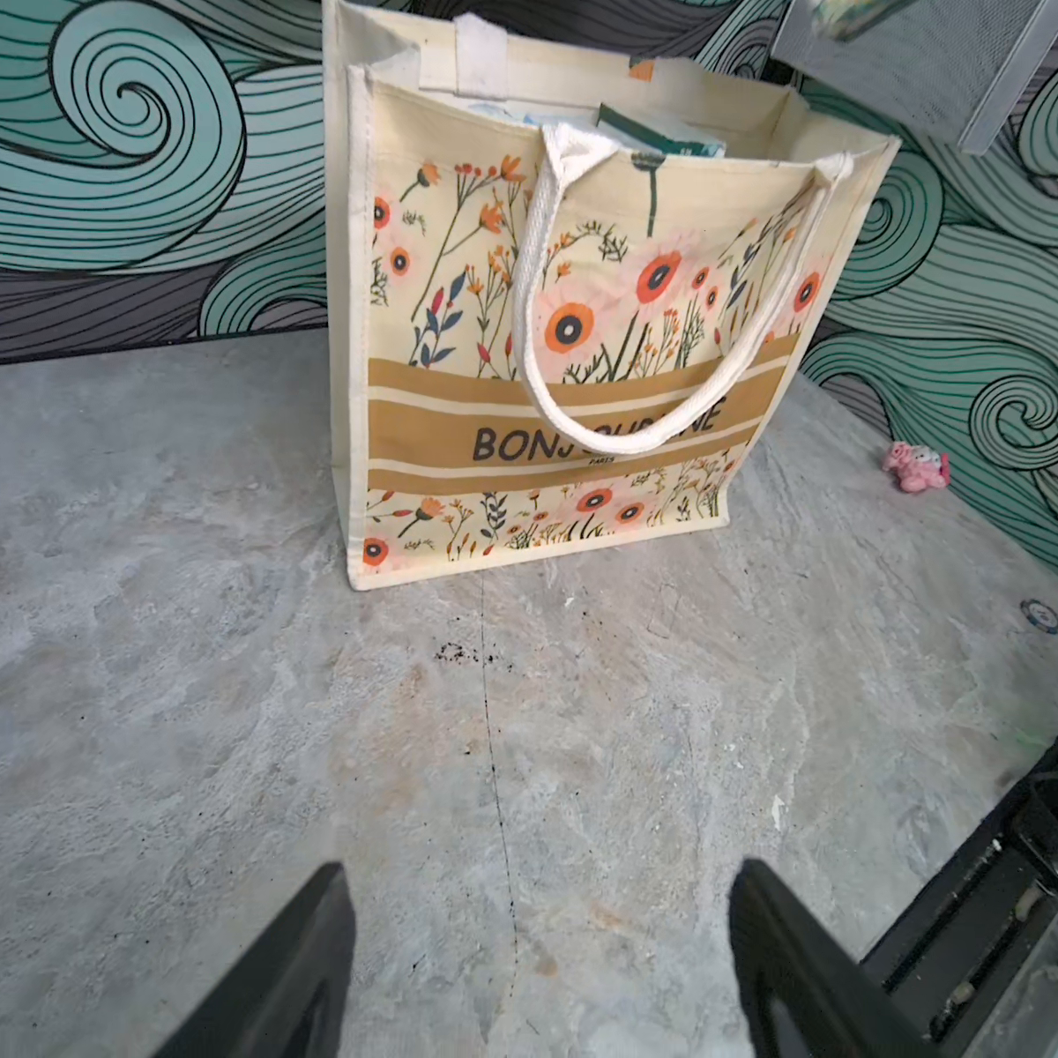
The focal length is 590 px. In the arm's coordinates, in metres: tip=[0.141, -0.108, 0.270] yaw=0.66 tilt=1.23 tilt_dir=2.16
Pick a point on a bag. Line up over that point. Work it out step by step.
Bag: pixel (441, 412)
Where the gripper would land: (429, 1049)
Offset right in the picture ≈ -0.038 m (as if seen from straight overhead; perspective puts the point's pixel right of the landing spot)
Offset up in the picture ≈ 0.274 m
Picture right, in the arm's axes = (cos(yaw), sin(yaw)) = (cos(0.66), sin(0.66)) = (0.790, 0.613)
Picture up, in the arm's axes = (-sin(yaw), cos(yaw)) = (-0.613, 0.790)
Move = offset right · picture right + offset up · picture up = -0.038 · (0.790, 0.613) + 0.274 · (-0.613, 0.790) = (-0.198, 0.193) m
New position = tip + move = (0.141, -0.108) + (-0.198, 0.193) = (-0.057, 0.085) m
Length of the move = √((-0.198)² + 0.193²) = 0.277 m
Lined up before the move (within 0.02 m)? 0.277 ≥ 0.02, so no
